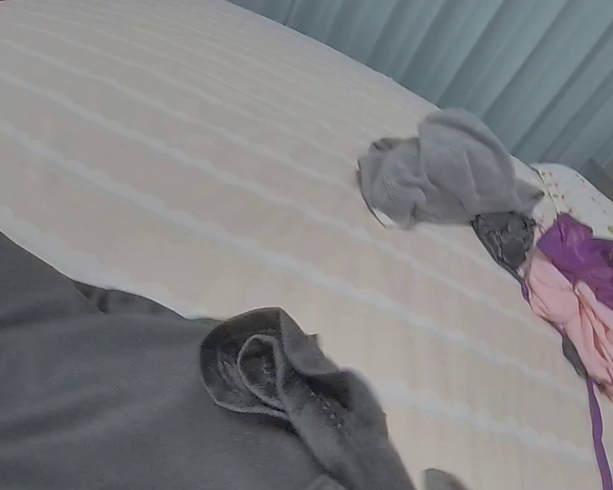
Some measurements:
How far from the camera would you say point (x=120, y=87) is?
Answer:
0.400 metres from the camera.
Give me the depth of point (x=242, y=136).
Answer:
Its depth is about 0.399 metres.
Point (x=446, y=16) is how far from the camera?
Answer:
It's roughly 1.173 metres from the lens.
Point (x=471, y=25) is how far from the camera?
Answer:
1.148 metres.
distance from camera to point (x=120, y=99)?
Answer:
0.378 metres from the camera.
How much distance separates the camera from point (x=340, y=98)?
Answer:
About 0.664 metres.
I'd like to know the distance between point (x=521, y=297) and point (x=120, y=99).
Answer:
Estimated: 0.546 metres.
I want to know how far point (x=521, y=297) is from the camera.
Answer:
Somewhere near 0.360 metres.
